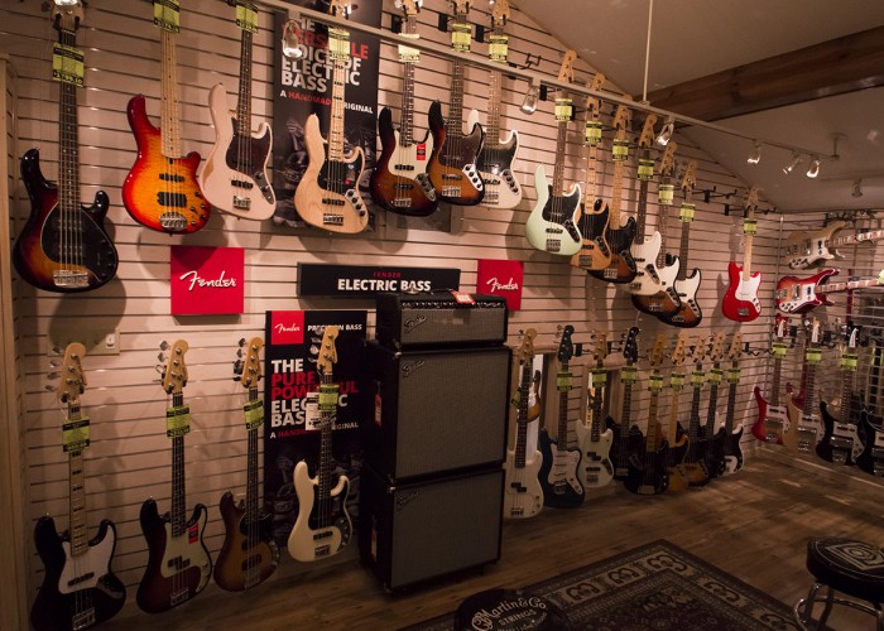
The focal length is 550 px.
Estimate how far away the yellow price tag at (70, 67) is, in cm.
183.3
